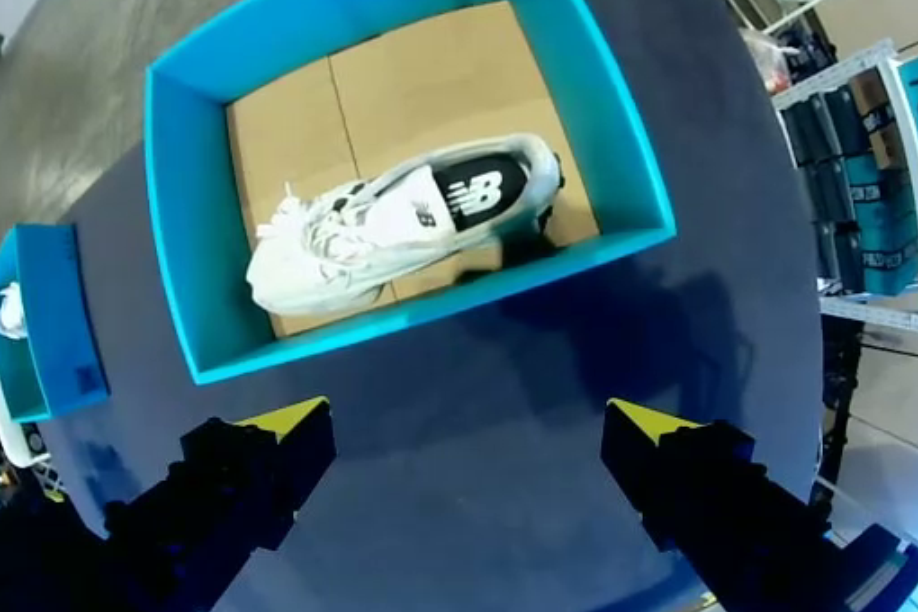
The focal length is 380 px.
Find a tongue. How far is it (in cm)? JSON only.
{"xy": [411, 213], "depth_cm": 26.3}
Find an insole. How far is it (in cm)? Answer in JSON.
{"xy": [483, 186], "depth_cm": 31.3}
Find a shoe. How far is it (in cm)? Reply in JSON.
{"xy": [326, 252], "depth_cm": 27.4}
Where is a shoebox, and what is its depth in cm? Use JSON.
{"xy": [333, 18], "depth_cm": 29.8}
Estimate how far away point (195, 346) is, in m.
0.24
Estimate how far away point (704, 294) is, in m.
0.36
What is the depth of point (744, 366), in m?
0.36
